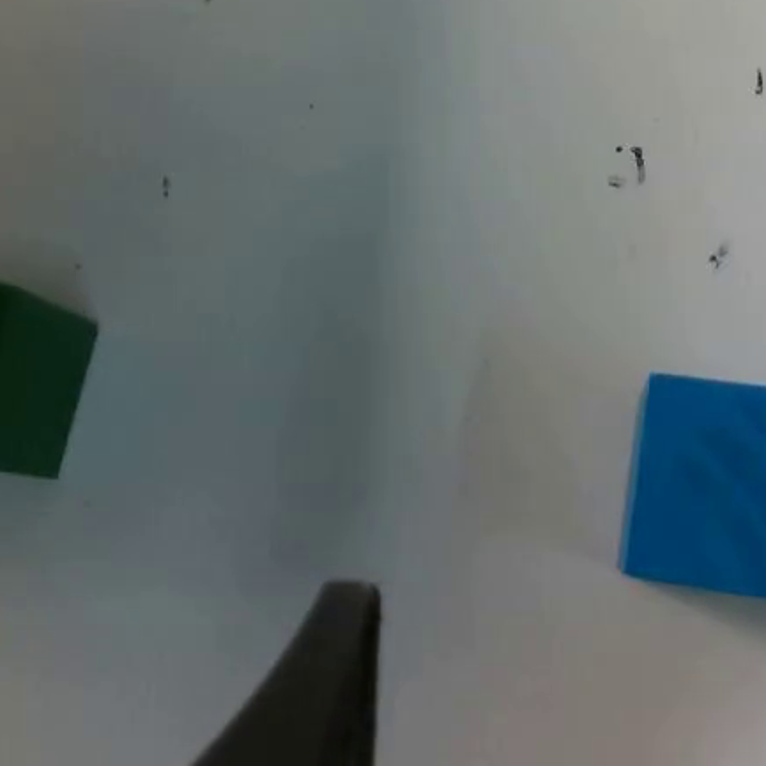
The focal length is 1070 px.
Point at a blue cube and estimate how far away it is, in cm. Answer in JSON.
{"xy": [743, 469], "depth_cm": 25.1}
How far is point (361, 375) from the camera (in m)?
0.320
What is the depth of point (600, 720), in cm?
29.2
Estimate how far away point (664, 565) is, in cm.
24.9
